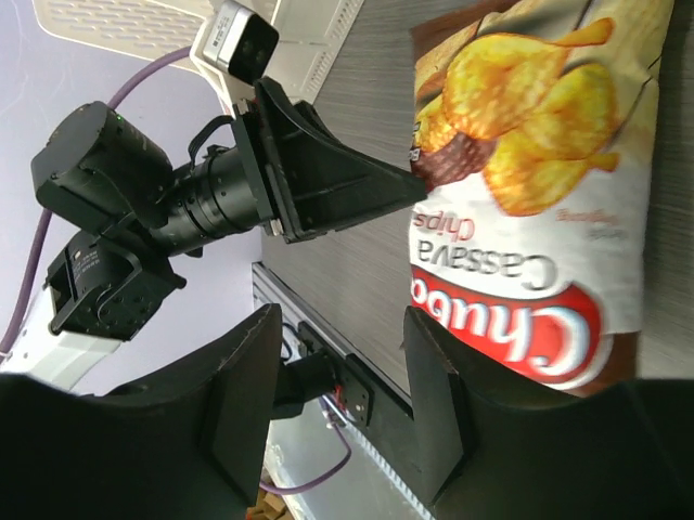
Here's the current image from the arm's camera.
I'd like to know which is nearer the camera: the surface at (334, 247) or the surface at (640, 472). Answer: The surface at (640, 472) is closer.
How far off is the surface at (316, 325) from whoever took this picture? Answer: About 25.8in from the camera.
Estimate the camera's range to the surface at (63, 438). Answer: That's 1.6in.
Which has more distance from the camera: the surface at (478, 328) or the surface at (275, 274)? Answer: The surface at (275, 274) sits farther back.
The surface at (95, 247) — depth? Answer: It's 11.8in away.
